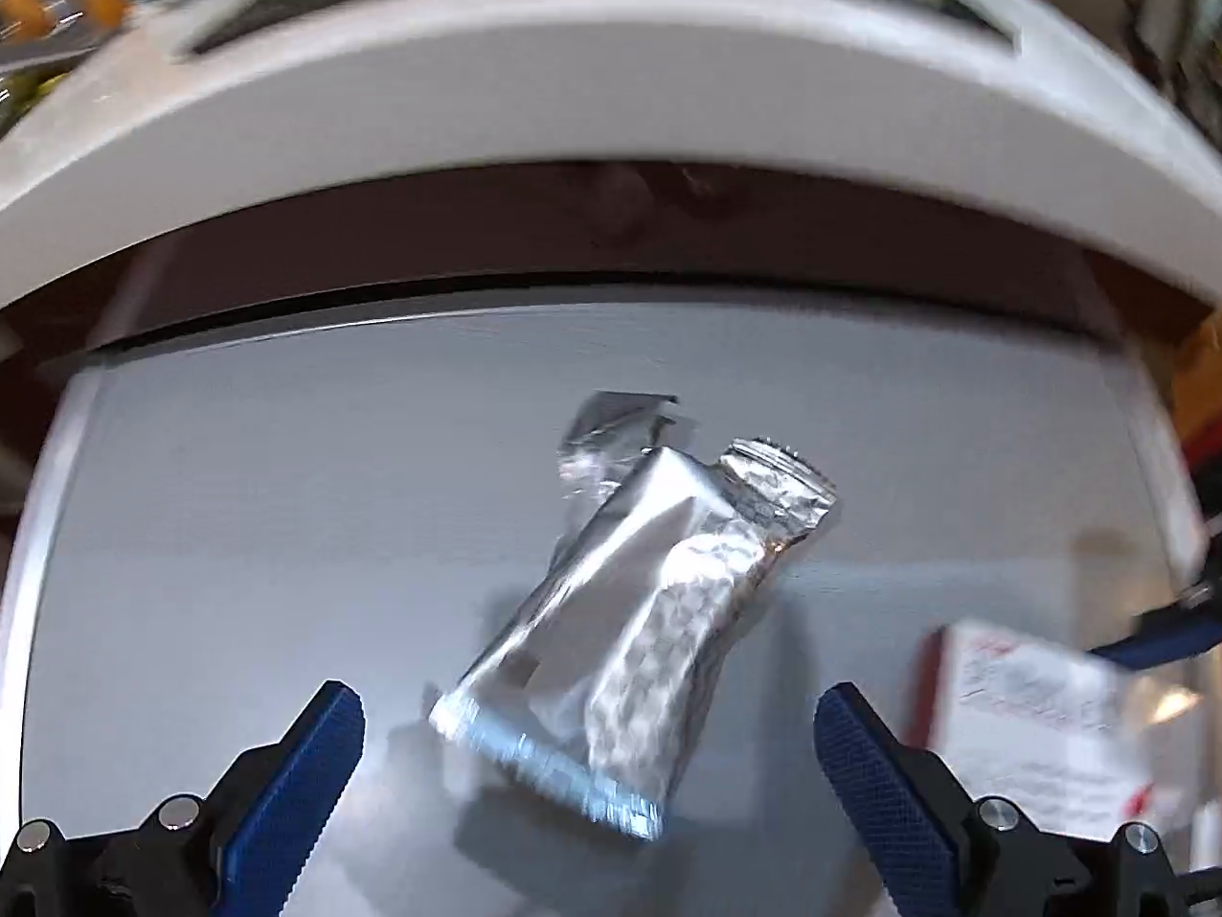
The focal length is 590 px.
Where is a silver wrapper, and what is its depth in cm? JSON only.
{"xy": [588, 697], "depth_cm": 15.0}
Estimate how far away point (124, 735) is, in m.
0.157
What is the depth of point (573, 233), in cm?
17.4
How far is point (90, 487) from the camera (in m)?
0.195
